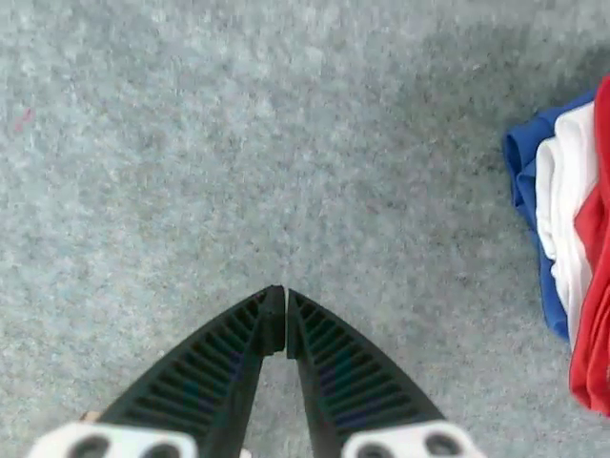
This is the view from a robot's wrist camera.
Prompt: Where along the depth axis is the surface at 348,211, counting from the camera? Tell me briefly.
Response: 0.221 meters or so.

Prompt: distance camera the surface at 256,157
Tell me briefly.
Response: That's 0.213 meters.

Prompt: Compute the depth of the surface at 471,323 in camera coordinates. Tell me briefly.
Response: Roughly 0.238 meters from the viewpoint.

Prompt: Is it the surface at 448,163 or the surface at 344,434 that's closer to the camera? Tell me briefly.
Response: The surface at 344,434, I think.

Prompt: Estimate how far from the lens the surface at 557,90 is. Tell me briefly.
Response: Depth: 0.208 meters.

Prompt: Estimate how far from the lens the surface at 193,61 is. Tell me briefly.
Response: 0.202 meters from the camera.

